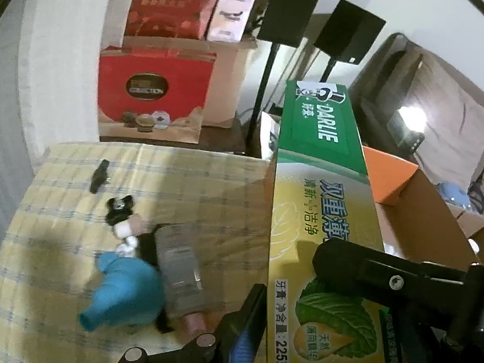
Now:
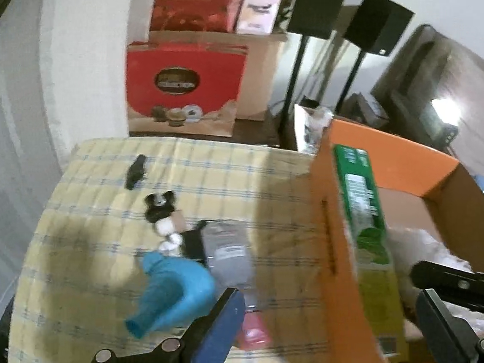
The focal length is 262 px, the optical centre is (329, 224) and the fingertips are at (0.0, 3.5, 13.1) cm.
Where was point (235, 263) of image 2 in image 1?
[184, 264]
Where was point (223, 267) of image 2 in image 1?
[173, 268]
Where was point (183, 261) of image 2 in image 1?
[134, 261]
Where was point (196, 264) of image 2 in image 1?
[147, 265]
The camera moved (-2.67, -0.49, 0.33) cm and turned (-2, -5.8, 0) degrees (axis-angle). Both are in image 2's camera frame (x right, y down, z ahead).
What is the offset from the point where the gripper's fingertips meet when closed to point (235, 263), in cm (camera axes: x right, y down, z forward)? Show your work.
Same point in image 1: (184, 264)
Lens distortion: too large to triangulate
Depth ~ 21.8 cm
Right of the camera ~ -8.3 cm
Down from the camera ~ 3.4 cm
Offset = (right, down, depth) - fingertips = (-8.3, 3.4, 21.8) - (0.0, 3.5, 13.1) = (-8.3, -0.1, 8.7) cm
Is that point where the fingertips would close? no
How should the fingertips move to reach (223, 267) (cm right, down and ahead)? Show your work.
Same point in image 1: (173, 268)
Lens distortion: too large to triangulate
Depth ~ 21.3 cm
Right of the camera ~ -9.2 cm
Down from the camera ~ 3.7 cm
Offset = (right, down, depth) - fingertips = (-9.2, 3.7, 21.3) - (0.0, 3.5, 13.1) = (-9.2, 0.2, 8.2) cm
Is that point where the fingertips would close? no
